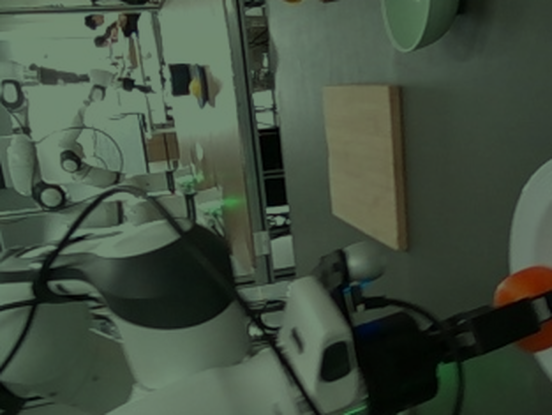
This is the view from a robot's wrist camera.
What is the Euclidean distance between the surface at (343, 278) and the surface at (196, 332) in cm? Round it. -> 11
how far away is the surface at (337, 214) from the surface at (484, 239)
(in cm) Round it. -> 54
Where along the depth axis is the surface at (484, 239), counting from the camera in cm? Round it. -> 77
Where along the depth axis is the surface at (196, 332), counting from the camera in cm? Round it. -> 50
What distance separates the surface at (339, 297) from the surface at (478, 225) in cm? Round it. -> 33
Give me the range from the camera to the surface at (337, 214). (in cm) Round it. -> 129
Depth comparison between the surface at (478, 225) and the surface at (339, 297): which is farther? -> surface at (478, 225)
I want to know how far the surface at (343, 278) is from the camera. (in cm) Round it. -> 51
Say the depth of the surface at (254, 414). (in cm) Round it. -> 48
